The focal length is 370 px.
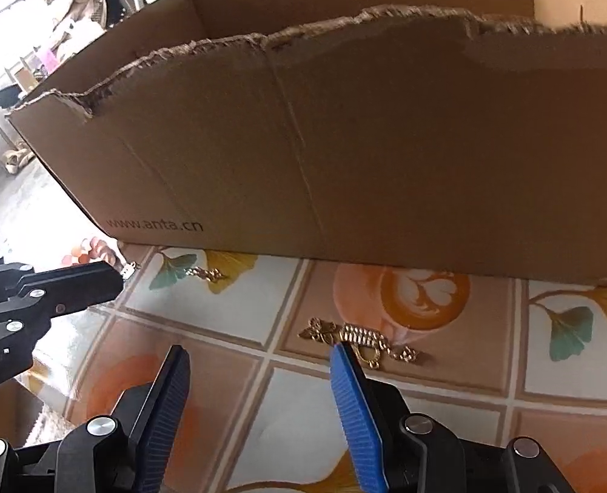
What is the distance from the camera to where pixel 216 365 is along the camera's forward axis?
0.493 feet

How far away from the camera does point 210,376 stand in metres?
0.147

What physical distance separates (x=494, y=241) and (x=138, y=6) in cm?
201.8

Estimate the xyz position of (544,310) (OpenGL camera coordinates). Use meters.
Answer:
(0.100, -0.024, -0.129)

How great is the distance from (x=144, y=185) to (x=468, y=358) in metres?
0.157

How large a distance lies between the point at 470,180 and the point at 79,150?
16.7 centimetres

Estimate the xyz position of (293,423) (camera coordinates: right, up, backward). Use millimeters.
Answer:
(-3, -65, -127)

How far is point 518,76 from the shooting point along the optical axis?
77 mm

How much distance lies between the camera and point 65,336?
0.595 ft

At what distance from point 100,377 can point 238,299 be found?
8.3 cm

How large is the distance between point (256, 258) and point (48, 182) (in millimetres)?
1736

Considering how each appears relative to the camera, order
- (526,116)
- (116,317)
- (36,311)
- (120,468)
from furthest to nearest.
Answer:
1. (116,317)
2. (36,311)
3. (526,116)
4. (120,468)

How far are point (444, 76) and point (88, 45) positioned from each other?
0.217m

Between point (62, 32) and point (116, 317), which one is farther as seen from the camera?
point (62, 32)

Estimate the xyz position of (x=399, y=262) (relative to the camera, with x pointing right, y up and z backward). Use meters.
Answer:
(0.041, -0.006, -0.156)

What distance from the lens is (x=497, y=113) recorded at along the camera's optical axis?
0.088m

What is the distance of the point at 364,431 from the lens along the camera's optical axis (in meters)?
0.079

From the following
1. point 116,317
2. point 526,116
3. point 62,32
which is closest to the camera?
point 526,116

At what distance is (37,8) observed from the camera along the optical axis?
167.0 centimetres

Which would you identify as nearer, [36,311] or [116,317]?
[36,311]

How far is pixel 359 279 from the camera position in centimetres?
16.2

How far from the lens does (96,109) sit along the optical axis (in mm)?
125

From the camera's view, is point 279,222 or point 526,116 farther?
point 279,222
